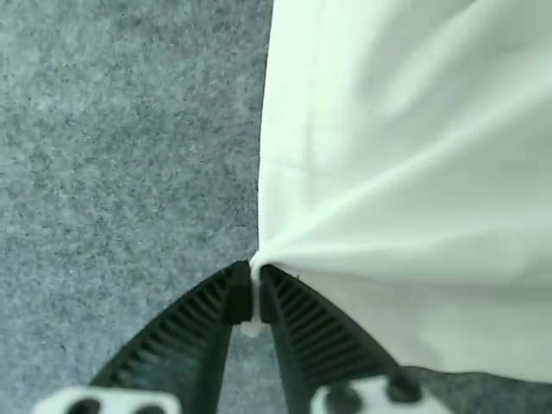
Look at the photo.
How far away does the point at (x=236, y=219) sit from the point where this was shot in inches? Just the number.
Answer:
5.9
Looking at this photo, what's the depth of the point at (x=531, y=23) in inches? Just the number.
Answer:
4.5
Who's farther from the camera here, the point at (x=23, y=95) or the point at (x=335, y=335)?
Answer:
point at (x=23, y=95)
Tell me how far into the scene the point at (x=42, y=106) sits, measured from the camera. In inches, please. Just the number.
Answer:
6.3
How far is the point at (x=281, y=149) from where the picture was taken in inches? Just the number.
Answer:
5.3
